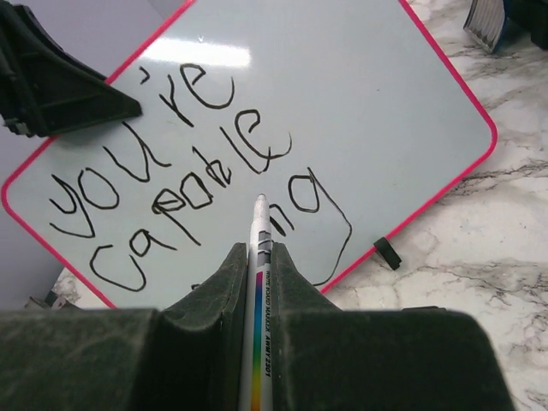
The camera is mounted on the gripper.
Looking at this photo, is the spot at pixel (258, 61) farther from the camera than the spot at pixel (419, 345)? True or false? true
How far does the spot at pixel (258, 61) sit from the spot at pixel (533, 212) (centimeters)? approx. 29.3 centimeters
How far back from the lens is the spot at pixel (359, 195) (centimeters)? approx. 33.1 centimeters
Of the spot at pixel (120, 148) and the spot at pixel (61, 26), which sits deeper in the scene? the spot at pixel (61, 26)
